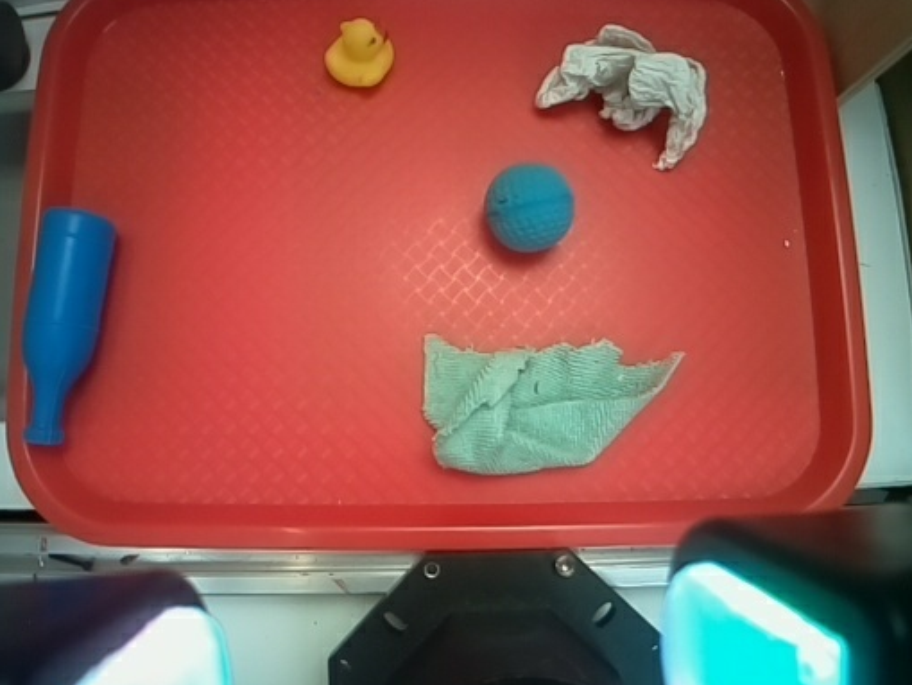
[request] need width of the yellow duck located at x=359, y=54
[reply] ~3.3 cm
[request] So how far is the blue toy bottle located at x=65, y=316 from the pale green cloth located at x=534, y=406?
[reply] ~22.4 cm
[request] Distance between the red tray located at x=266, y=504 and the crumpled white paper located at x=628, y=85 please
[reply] ~27.3 cm
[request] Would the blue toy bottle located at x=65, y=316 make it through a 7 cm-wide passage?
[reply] yep
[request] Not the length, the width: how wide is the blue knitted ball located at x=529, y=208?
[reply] ~4.1 cm
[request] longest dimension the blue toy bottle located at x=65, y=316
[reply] ~11.3 cm
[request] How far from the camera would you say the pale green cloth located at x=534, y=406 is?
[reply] ~27.8 cm
